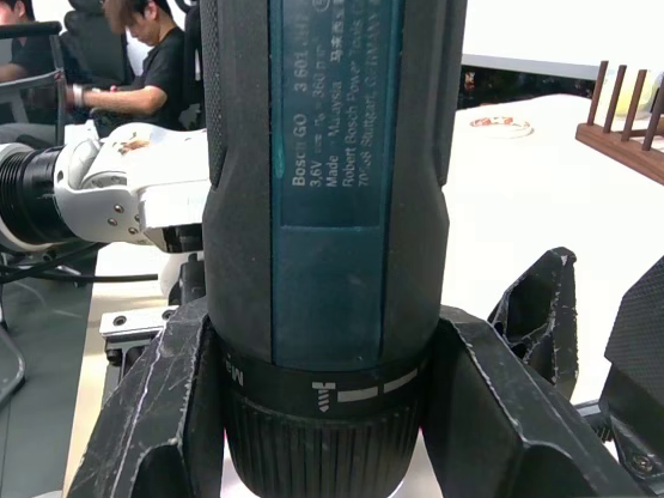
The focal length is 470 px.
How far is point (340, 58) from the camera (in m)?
0.057
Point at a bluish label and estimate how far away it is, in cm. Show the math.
Position in the image: (335, 22)
Edge pixels: (273, 171), (391, 171)
Size in pixels = 391 - 273 = 118 px
Real size ~ 1.5 cm
Distance = focal length * real size / size in pixels = 470 * 1.5 / 118 = 6.0 cm
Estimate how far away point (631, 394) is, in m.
0.150
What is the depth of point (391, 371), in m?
0.069
